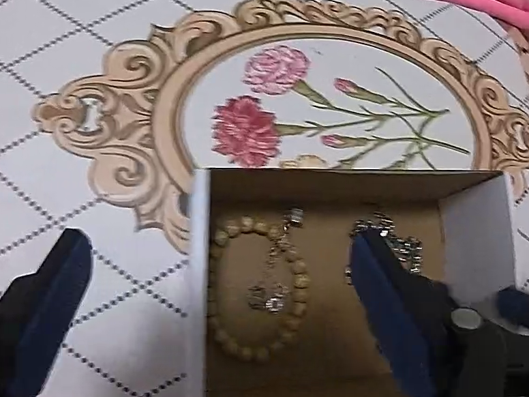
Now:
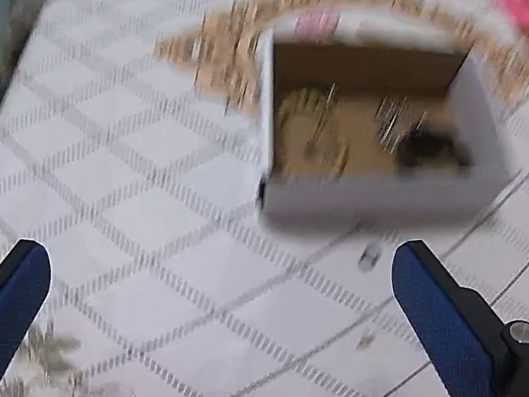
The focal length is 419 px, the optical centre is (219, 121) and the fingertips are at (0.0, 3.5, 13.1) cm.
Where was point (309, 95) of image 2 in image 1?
[260, 219]
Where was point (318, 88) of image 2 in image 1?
[272, 209]
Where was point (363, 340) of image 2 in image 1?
out of view
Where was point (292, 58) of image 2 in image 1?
[236, 181]
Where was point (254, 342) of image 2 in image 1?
out of view
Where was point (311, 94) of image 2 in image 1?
[263, 217]
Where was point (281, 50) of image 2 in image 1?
[221, 176]
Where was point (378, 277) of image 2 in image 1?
out of view
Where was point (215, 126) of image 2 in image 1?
[123, 248]
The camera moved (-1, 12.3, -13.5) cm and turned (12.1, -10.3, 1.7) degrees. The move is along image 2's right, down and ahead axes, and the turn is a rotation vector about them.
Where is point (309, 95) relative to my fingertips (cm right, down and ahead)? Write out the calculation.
Same point in image 1: (260, 219)
Lens distortion: small
Without the rotation = (260, 219) rotated by (-12.1, 10.3, -1.7) degrees = (350, 322)
Parallax in y = 322 - 95 = 227 px
Pixels from centre = 322 - 121 = 201 px
Depth = (focal length × move down - pixels from centre × move ahead) / parallax = (419 × 12.3 - 201 × (-13.5)) / 227 = (5153.7 - (-2713.5)) / 227 = 7867.2 / 227 = 34.7 cm
Right of the camera ≈ 7.6 cm
Down from the camera ≈ -2.2 cm
Offset = (right, down, depth) - fingertips = (7.6, -2.2, 34.7) - (0.0, 3.5, 13.1) = (7.6, -5.7, 21.6) cm
If I closed now, would that point be between the fingertips? no
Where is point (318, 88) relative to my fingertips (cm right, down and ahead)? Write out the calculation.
Same point in image 1: (272, 209)
Lens distortion: small
Without the rotation = (272, 209) rotated by (-12.1, 10.3, -1.7) degrees = (363, 311)
Parallax in y = 311 - 88 = 223 px
Pixels from centre = 311 - 121 = 190 px
Depth = (focal length × move down - pixels from centre × move ahead) / parallax = (419 × 12.3 - 190 × (-13.5)) / 223 = (5153.7 - (-2565)) / 223 = 7718.7 / 223 = 34.6 cm
Right of the camera = (x - centre x) × depth / focal length = (318 - 219) × 34.6 / 419 = 8.2 cm
Down from the camera = (y - centre y) × depth / focal length = (88 - 121) × 34.6 / 419 = -2.7 cm
Offset = (right, down, depth) - fingertips = (8.2, -2.7, 34.6) - (0.0, 3.5, 13.1) = (8.2, -6.2, 21.5) cm
If I closed now, would that point be between the fingertips? no
